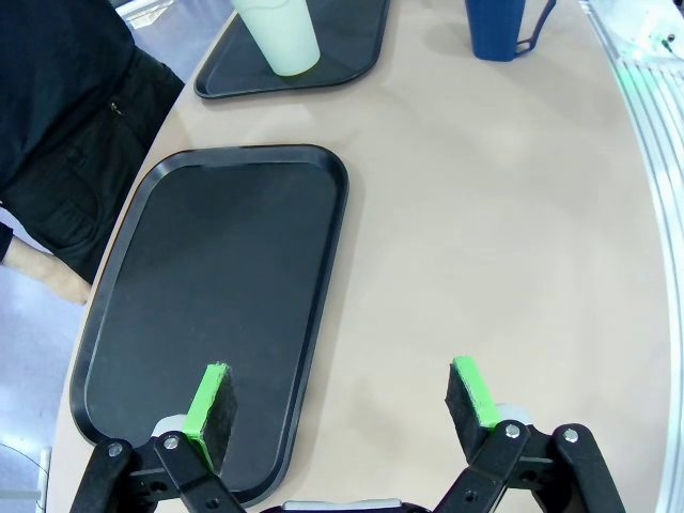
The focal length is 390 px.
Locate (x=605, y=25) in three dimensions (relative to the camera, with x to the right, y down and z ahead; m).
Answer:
(0.548, -0.498, 0.554)

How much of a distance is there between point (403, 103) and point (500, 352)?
0.913ft

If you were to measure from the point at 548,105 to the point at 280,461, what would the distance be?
433mm

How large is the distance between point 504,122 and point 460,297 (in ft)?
0.65

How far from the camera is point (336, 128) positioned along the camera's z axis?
0.40 m

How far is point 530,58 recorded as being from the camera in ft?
1.27

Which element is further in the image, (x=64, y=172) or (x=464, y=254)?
(x=64, y=172)

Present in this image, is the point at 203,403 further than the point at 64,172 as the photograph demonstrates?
No

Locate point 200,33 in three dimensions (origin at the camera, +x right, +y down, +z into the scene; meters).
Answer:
(-1.034, -1.690, 2.348)

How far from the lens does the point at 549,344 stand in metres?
0.27

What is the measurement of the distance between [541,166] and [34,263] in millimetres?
673

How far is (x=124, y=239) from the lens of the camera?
40.9 cm

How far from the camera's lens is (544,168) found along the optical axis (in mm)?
328

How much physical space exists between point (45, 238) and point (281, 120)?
0.38 meters

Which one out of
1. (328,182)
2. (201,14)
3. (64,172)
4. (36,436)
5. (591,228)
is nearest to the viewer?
(591,228)

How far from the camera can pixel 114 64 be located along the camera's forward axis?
0.44m

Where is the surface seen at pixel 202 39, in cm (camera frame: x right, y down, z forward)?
(-98.3, -159.4, 228.8)

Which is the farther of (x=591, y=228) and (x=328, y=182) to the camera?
(x=328, y=182)

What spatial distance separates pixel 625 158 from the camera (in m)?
0.31

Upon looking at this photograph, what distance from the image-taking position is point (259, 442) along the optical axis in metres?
0.29

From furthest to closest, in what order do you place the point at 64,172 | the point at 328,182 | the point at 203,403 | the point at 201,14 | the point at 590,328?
the point at 201,14 → the point at 64,172 → the point at 328,182 → the point at 590,328 → the point at 203,403

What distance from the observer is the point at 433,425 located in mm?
267

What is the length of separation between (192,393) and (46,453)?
5.708ft
